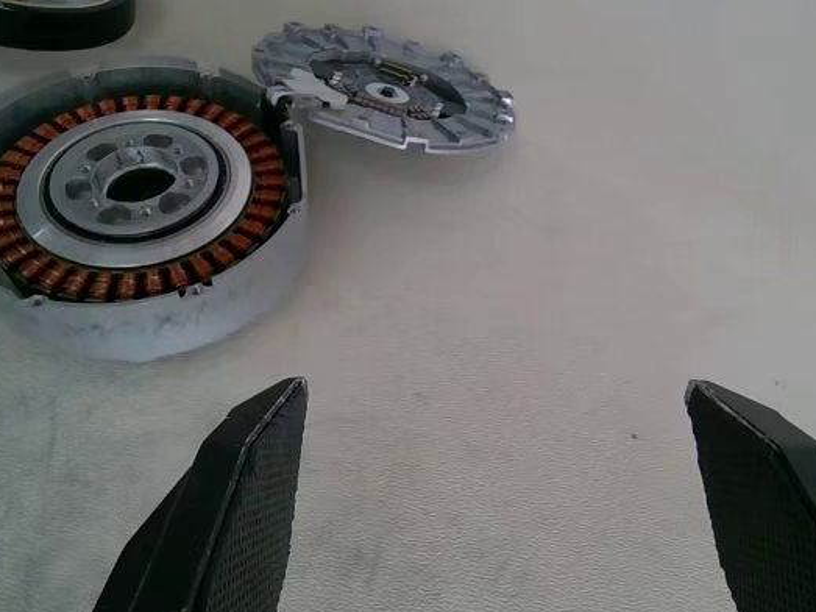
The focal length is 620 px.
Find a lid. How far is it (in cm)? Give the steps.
Location: (373, 85)
Edge pixels: (256, 46), (513, 130)
Apparent size = √((513 - 256)² + (130 - 46)²) = 270 px
Real size ≈ 9.3 cm
Depth = focal length · real size / apparent size = 620 · 9.3 / 270 = 21.4 cm
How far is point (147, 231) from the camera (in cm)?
15.3
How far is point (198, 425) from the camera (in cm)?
15.3
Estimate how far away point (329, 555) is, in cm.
13.9
